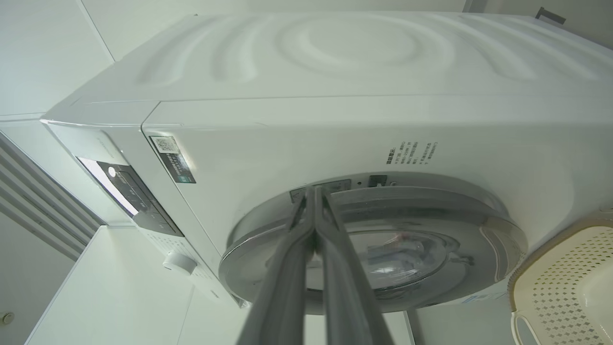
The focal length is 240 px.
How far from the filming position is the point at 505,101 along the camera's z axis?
0.641 ft

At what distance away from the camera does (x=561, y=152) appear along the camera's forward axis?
0.655 ft

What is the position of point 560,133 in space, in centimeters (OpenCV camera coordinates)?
(21.8, -4.7, 18.8)

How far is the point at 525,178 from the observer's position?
22.3cm

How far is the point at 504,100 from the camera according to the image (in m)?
0.20

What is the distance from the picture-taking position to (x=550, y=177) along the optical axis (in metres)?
0.22

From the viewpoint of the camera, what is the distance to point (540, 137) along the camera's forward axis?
18.8 cm

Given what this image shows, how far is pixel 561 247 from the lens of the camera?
1.031ft

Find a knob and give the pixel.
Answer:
(178, 262)

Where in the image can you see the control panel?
[130,191]

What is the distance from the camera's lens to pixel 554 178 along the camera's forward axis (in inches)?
8.78
